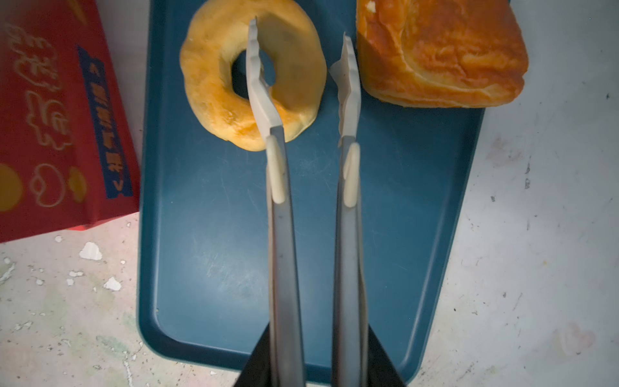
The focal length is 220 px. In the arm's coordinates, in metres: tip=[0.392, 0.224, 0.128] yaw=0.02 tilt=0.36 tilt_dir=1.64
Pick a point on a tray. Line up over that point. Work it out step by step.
Tray: at (203, 302)
Spot straight below the gripper: (314, 248)
Error right in the picture ≈ -0.108 m
Error up in the picture ≈ -0.051 m
Picture right, in the arm's axes = (cos(yaw), sin(yaw)) = (cos(0.02), sin(0.02)) = (1.000, 0.020)
Picture up, in the arm's axes = (-sin(yaw), cos(yaw)) = (-0.020, 1.000)
Move = error right × picture right + error up × picture up = -0.108 × (1.000, 0.020) + (-0.051) × (-0.020, 1.000) = (-0.107, -0.053) m
New position = tip + move = (0.392, 0.224) + (-0.107, -0.053) = (0.285, 0.171) m
Distance to move = √((-0.107)² + (-0.053)²) = 0.119 m
Already lined up (within 0.02 m)? 0.119 ≥ 0.02, so no
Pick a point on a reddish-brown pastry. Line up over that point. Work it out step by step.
Reddish-brown pastry: at (443, 51)
Spot straight below the gripper: (314, 248)
Error right in the picture ≈ 0.082 m
Error up in the picture ≈ 0.134 m
Picture right, in the arm's axes = (cos(yaw), sin(yaw)) = (cos(0.02), sin(0.02)) = (1.000, 0.020)
Picture up, in the arm's axes = (-sin(yaw), cos(yaw)) = (-0.020, 1.000)
Move = error right × picture right + error up × picture up = 0.082 × (1.000, 0.020) + 0.134 × (-0.020, 1.000) = (0.079, 0.136) m
New position = tip + move = (0.392, 0.224) + (0.079, 0.136) = (0.471, 0.360) m
Distance to move = √(0.079² + 0.136²) = 0.157 m
Already lined up (within 0.02 m)? 0.157 ≥ 0.02, so no
